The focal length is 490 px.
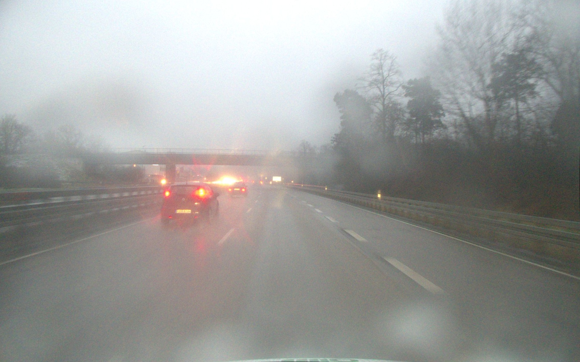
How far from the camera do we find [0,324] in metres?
5.27

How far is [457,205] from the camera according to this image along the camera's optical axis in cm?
3283

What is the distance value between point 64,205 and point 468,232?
1360 cm

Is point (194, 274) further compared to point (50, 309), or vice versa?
point (194, 274)

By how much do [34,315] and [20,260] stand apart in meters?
4.63

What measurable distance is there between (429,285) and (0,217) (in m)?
9.05

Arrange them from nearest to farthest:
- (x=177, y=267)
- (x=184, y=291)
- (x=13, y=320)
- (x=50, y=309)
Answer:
(x=13, y=320)
(x=50, y=309)
(x=184, y=291)
(x=177, y=267)

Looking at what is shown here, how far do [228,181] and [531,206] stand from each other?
2638 cm

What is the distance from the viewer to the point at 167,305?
6095mm

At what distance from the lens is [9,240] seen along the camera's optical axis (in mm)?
11572

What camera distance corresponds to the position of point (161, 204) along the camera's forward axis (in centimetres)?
1502

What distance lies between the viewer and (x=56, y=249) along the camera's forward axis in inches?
434

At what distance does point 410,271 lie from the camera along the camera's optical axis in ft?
28.4

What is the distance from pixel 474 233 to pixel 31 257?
42.7 feet

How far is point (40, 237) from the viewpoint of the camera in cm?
1167

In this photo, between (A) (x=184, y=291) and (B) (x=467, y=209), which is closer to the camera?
(A) (x=184, y=291)

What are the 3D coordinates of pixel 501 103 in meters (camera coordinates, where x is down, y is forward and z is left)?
(-4.73, 32.21, -13.65)

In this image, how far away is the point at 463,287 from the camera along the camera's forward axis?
7473mm

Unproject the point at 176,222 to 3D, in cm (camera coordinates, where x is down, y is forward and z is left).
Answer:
(131, 1504, 364)

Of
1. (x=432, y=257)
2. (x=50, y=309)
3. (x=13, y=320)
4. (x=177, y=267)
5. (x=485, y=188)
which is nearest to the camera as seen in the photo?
(x=13, y=320)

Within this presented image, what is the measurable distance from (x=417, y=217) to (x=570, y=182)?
6847mm

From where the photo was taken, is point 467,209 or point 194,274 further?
point 467,209

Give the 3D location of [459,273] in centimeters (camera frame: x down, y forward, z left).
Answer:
(165, 888, -301)
